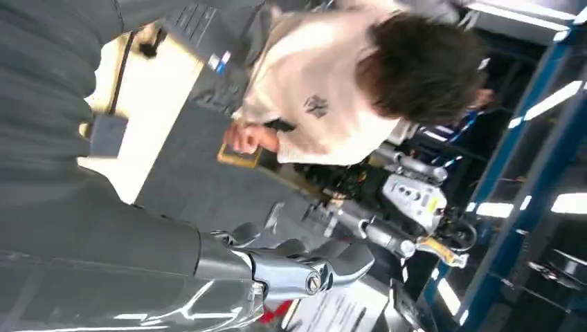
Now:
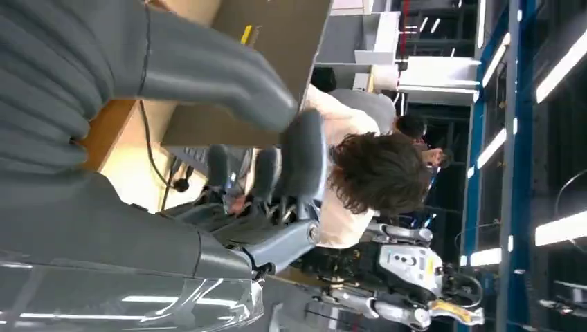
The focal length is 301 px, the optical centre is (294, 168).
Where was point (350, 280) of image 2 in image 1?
[350, 199]
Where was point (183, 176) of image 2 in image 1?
[153, 41]
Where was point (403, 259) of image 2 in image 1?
[408, 192]
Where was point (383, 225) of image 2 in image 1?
[399, 155]
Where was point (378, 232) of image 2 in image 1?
[391, 160]
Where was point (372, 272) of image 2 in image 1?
[373, 196]
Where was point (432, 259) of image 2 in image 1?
[437, 199]
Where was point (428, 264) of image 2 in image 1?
[431, 203]
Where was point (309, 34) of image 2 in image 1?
out of view
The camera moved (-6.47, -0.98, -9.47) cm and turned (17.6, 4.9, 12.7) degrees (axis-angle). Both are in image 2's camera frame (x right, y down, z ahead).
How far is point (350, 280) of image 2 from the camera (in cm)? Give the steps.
Same point in image 1: (350, 199)
Lens distortion: small
Without the rotation = (350, 199) rotated by (-17.6, -4.9, -12.7) degrees = (343, 285)
Shift in x = 343 − 350 = -7 px, too small to triangulate
Depth by eye ≈ 198.0 cm
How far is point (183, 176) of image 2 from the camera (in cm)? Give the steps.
Same point in image 1: (153, 41)
Lens distortion: small
Without the rotation = (153, 41) rotated by (-17.6, -4.9, -12.7) degrees = (116, 172)
Shift in x = 116 − 183 = -67 px
Pixels from centre = 116 − 294 = -178 px
Depth = (focal length × move right − pixels from centre × move ahead) / shift = (301 × (-6.47) − (-178) × (-9.47)) / (-67) = (-1947.47 − 1685.66) / (-67) = -3633.13 / (-67) = 54.2 cm
